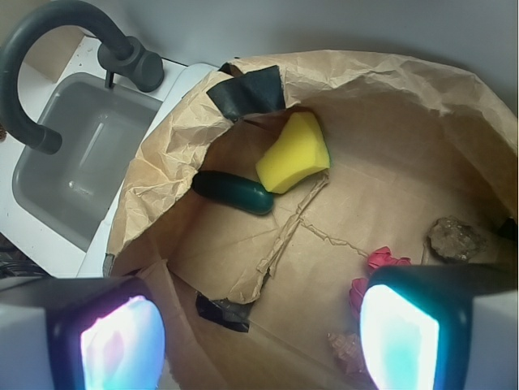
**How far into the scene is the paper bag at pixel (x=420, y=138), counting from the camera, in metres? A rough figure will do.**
Approximately 0.19m

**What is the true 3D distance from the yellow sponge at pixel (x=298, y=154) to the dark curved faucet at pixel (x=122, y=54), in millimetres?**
Approximately 208mm

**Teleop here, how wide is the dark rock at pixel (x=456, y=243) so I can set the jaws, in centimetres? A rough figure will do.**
Approximately 3cm

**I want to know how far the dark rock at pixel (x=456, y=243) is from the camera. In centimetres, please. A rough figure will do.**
Approximately 18cm

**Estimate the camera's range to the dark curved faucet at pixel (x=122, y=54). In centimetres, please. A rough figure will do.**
Approximately 26cm

